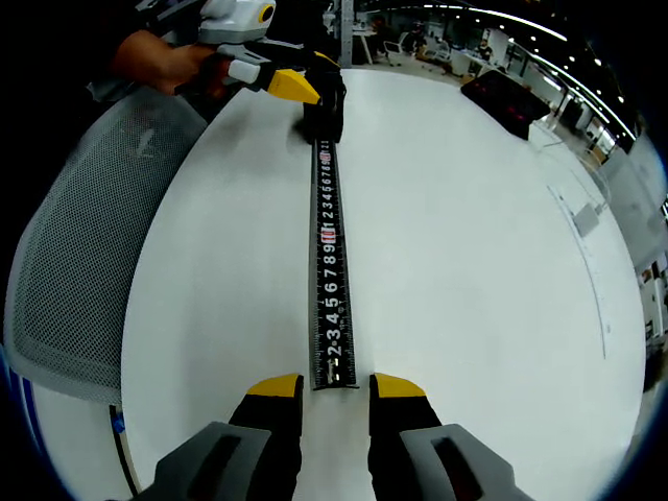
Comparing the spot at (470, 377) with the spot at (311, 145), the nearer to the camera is the spot at (470, 377).
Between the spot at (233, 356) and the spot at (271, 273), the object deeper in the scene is the spot at (271, 273).
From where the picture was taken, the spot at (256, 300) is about 14.9 cm away.
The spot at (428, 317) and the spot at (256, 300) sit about 12.3 cm from each other.
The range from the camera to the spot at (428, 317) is 14.3 cm.
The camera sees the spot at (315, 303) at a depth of 14.0 cm.
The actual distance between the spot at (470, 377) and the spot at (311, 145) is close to 27.3 cm.
